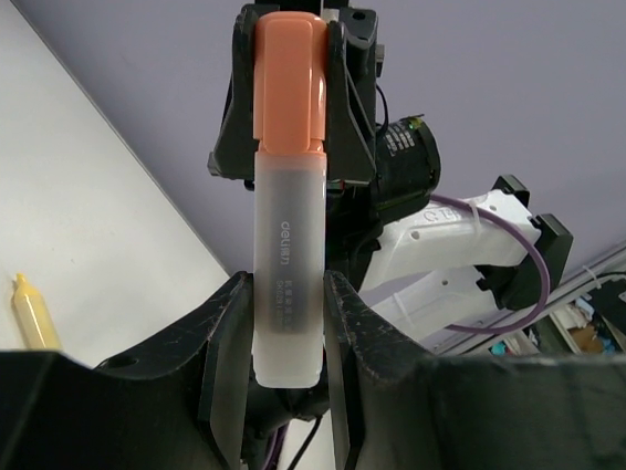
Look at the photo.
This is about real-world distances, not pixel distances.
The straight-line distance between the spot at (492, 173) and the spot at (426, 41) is 24.4 centimetres.
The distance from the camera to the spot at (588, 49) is 67.6 centimetres.
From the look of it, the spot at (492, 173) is 73.7 centimetres from the camera.
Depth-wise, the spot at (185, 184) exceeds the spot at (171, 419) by 72.1 centimetres.
